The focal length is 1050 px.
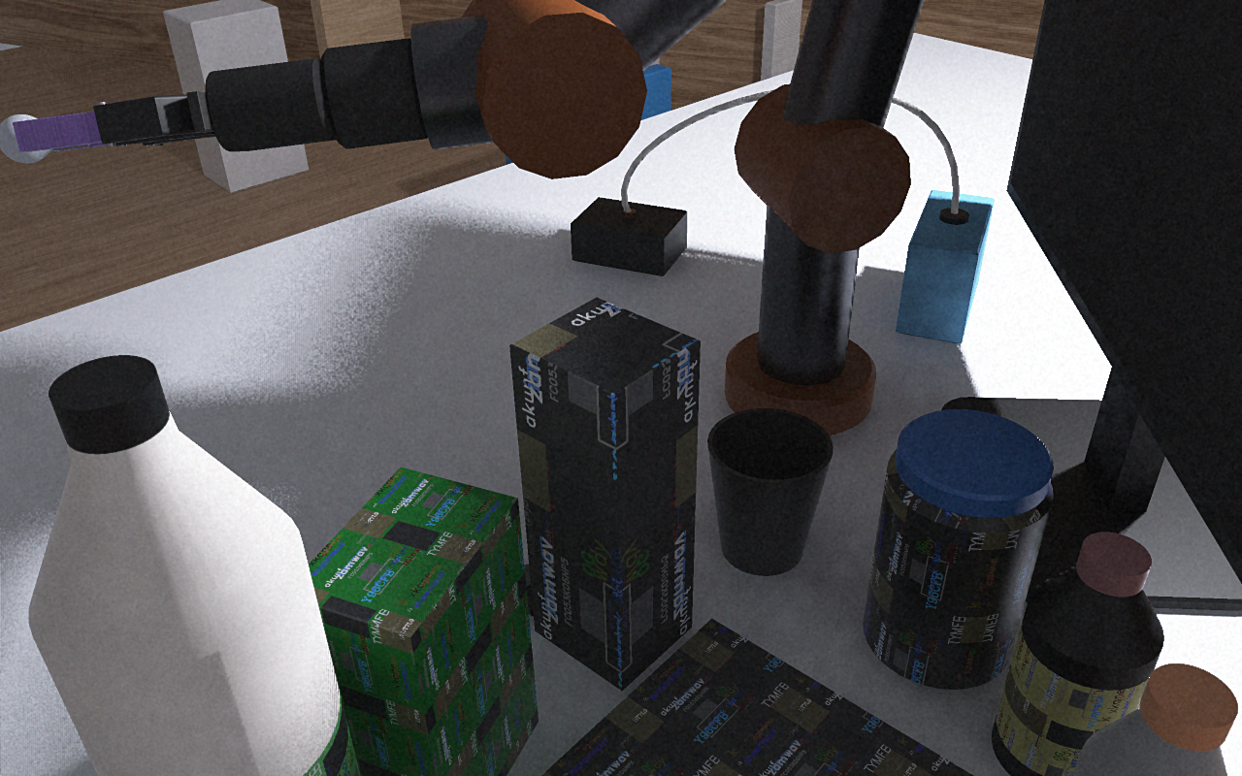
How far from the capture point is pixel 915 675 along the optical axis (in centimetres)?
59.5

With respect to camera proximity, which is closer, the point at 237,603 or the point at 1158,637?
the point at 237,603

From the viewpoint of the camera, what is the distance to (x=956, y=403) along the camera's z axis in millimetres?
822

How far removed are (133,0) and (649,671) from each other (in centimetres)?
395.0

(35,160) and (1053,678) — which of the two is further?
(35,160)

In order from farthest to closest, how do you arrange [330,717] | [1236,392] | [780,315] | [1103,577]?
[780,315], [1236,392], [1103,577], [330,717]

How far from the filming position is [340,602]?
1.442ft

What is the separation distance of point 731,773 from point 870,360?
39.4 centimetres

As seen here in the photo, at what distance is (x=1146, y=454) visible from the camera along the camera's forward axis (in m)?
0.68

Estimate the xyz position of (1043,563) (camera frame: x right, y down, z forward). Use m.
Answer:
(0.271, 0.112, 0.671)

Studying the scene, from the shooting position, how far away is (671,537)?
58.1cm

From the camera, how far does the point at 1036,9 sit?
2.60 metres

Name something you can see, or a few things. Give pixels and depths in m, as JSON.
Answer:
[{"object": "monitor", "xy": [1141, 283], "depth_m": 0.645}, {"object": "box", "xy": [431, 629], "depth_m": 0.439}]

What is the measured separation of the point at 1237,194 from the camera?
53.3 centimetres

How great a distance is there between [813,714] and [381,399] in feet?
1.48

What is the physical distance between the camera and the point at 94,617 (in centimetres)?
31.8

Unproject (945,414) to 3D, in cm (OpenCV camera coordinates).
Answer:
(18.0, 1.5, 57.9)

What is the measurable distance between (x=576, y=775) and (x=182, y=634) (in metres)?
0.27
